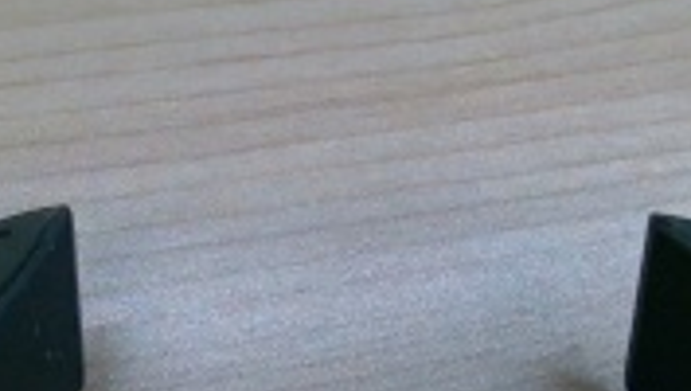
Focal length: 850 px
Prompt: Estimate how far from the lens the spot at (64, 385) is.
Response: Along the camera's viewing axis, the spot at (64, 385) is 89 millimeters out.

Prompt: Estimate how far from the lens the spot at (5, 365) is.
Response: Along the camera's viewing axis, the spot at (5, 365) is 71 millimeters out.

Prompt: Estimate how far from the lens the spot at (80, 21) is.
Response: Along the camera's viewing axis, the spot at (80, 21) is 138 millimeters out.

Prompt: Estimate how far from the lens the spot at (17, 197) is.
Response: Along the camera's viewing axis, the spot at (17, 197) is 121 millimeters out.

Prompt: Estimate how far from the lens the spot at (146, 228) is.
Response: Along the camera's viewing axis, the spot at (146, 228) is 121 millimeters out.

Prompt: Estimate how far from the lens the spot at (536, 310) is.
Response: Along the camera's viewing axis, the spot at (536, 310) is 122 millimeters out.

Prompt: How far does the spot at (64, 385) sit from the spot at (130, 244)?
Response: The segment joining the spot at (130, 244) and the spot at (64, 385) has a length of 33 millimeters.

Prompt: How far off is the spot at (80, 21) from the spot at (146, 228)?
Response: The estimated distance from the spot at (80, 21) to the spot at (146, 228) is 40 millimeters.

